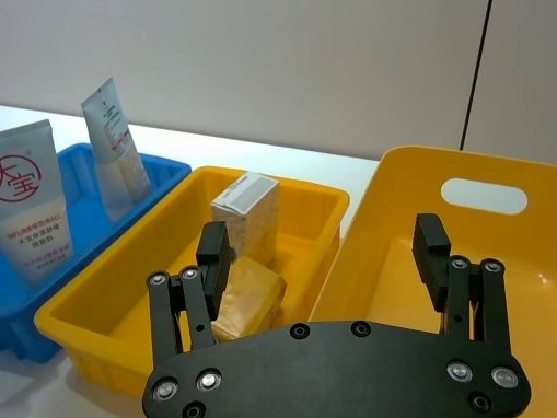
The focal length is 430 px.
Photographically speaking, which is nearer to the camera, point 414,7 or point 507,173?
point 507,173

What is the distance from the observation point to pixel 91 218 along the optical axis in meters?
0.54

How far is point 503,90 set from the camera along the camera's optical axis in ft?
1.62

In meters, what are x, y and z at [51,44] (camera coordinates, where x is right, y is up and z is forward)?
(-0.383, 0.280, 0.736)

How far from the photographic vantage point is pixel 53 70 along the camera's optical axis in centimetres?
77.1

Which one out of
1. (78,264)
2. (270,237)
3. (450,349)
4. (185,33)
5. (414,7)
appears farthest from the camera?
(185,33)

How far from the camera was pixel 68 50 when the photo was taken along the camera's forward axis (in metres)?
0.73

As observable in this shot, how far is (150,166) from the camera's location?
0.51 metres

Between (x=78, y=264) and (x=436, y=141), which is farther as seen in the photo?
(x=436, y=141)

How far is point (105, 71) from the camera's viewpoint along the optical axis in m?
0.73

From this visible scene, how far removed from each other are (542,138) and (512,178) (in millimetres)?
159

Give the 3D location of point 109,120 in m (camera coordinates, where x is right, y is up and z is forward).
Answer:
(-0.157, 0.083, 0.408)

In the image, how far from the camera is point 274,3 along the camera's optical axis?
22.13 inches

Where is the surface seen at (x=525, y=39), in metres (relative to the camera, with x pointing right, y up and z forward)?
(0.277, 0.190, 0.455)

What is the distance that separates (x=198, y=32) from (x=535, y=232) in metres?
0.52

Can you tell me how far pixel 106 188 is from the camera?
1.427ft

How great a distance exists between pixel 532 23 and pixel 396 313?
348 mm

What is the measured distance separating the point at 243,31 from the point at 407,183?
1.102 feet

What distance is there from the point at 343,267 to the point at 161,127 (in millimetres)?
555

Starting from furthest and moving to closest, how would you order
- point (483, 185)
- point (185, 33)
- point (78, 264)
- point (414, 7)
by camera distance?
1. point (185, 33)
2. point (483, 185)
3. point (414, 7)
4. point (78, 264)

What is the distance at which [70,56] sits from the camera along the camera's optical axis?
73.8 centimetres

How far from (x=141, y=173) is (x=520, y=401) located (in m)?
0.42

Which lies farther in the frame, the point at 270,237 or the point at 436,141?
the point at 436,141
